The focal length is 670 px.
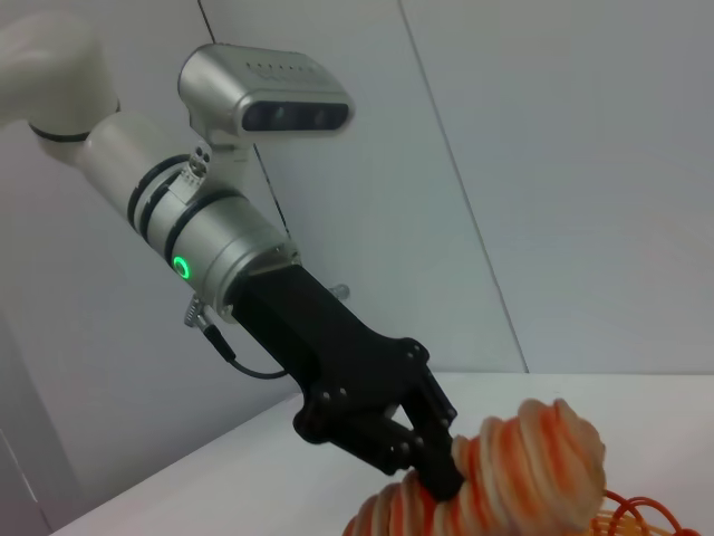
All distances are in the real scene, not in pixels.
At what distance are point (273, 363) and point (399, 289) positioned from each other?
28.8 cm

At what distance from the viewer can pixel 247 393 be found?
1.036m

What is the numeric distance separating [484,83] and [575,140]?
114 millimetres

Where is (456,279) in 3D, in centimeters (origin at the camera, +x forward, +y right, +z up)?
(79.3, 10.9, -1.2)

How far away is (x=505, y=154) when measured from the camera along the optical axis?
0.668 m

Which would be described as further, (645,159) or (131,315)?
(131,315)

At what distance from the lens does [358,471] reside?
65.6cm

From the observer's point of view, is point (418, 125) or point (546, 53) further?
point (418, 125)

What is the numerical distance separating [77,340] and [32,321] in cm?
6.1

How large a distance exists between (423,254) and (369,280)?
0.145 m

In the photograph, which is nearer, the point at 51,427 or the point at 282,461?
the point at 282,461

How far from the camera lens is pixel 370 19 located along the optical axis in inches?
30.10

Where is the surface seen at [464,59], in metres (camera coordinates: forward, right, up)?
(0.671, 0.099, 0.207)

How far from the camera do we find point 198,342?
1007 mm

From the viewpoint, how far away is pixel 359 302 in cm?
99.8

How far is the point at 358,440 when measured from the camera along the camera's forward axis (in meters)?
0.330

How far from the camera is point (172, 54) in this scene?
103.8cm

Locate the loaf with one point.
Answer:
[524, 458]
